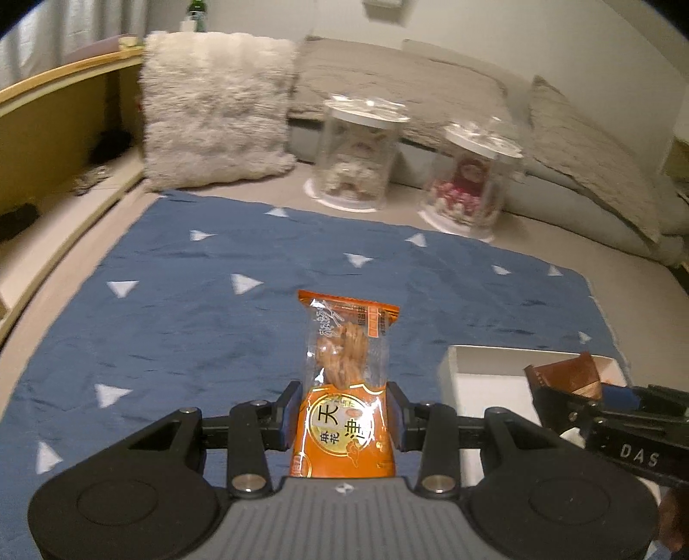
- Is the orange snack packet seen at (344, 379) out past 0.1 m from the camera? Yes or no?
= Yes.
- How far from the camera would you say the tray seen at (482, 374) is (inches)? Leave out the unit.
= 15.7
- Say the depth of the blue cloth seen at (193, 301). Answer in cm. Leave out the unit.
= 38.9
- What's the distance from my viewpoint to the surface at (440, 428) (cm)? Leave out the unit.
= 8.6
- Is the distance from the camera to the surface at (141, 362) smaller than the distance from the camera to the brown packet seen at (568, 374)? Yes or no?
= No.
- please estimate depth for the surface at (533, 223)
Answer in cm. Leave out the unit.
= 84.3
